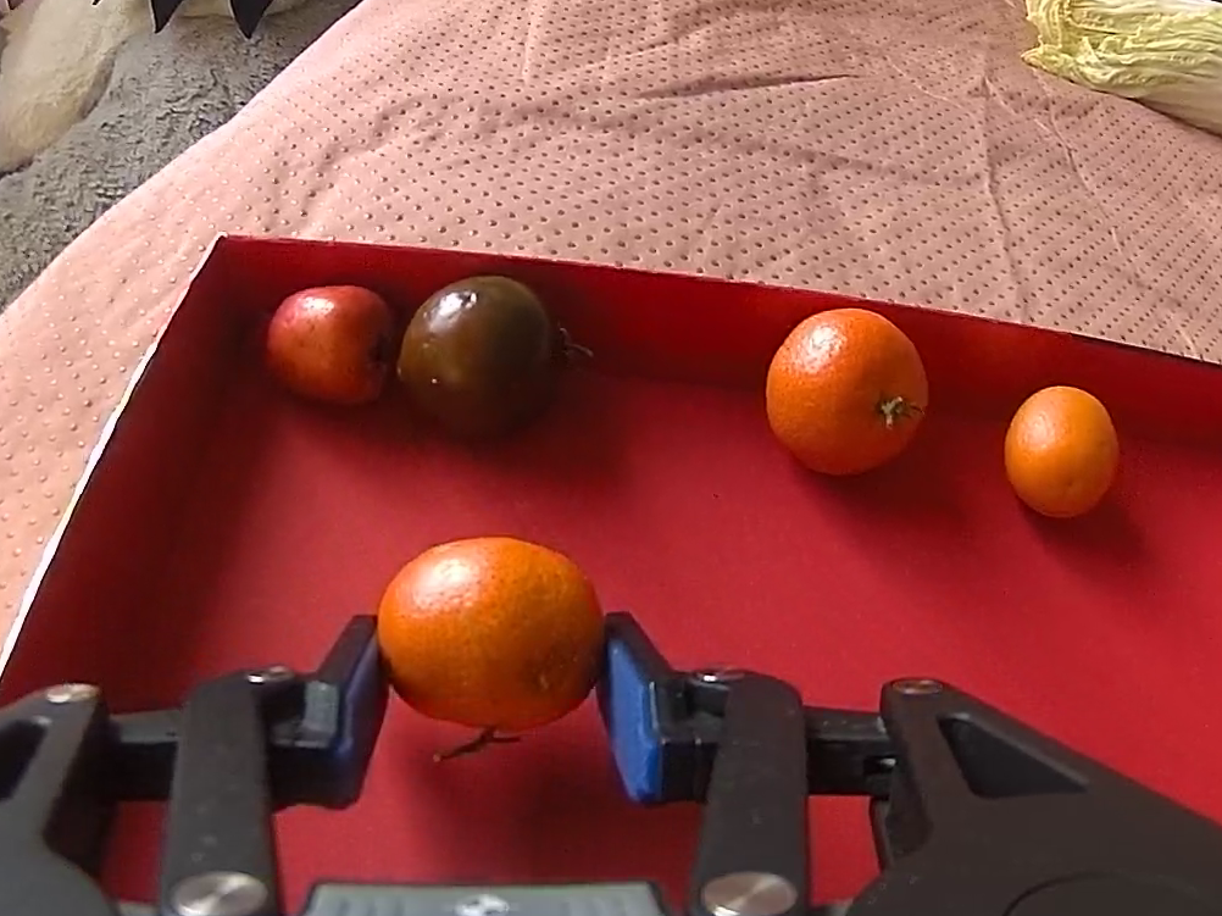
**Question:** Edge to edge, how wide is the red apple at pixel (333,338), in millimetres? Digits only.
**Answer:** 32

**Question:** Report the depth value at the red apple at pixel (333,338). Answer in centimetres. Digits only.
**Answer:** 21.2

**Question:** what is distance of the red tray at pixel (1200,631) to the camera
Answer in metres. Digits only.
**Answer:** 0.185

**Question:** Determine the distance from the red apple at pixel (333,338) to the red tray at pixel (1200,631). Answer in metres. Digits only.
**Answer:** 0.245

